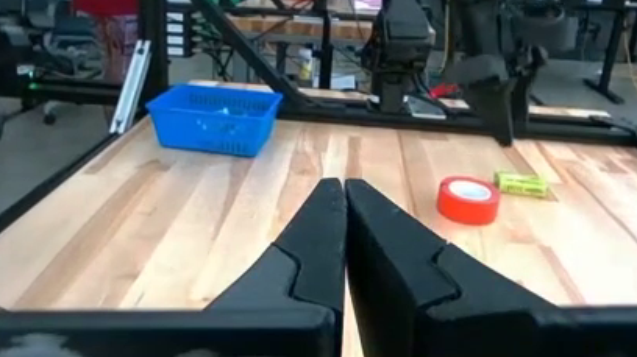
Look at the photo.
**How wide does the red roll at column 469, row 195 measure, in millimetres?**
58

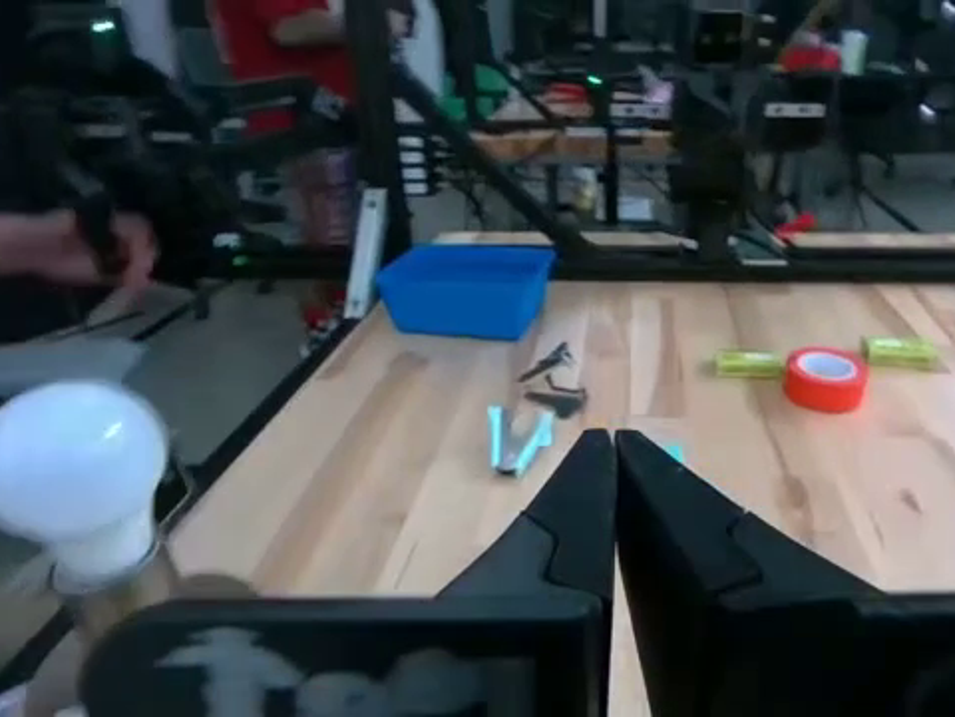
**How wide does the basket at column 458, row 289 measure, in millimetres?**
156

